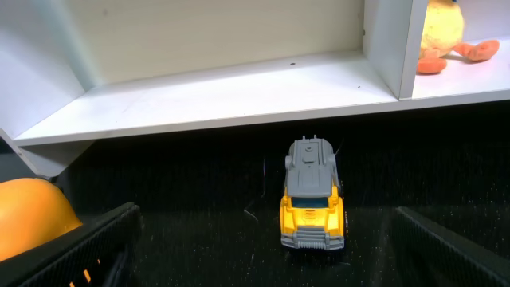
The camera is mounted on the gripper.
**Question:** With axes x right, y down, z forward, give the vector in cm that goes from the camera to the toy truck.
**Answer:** 5.5, 6.9, 22.6

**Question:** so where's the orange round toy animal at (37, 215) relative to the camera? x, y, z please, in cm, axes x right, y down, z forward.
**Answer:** -15.3, 5.2, 18.5

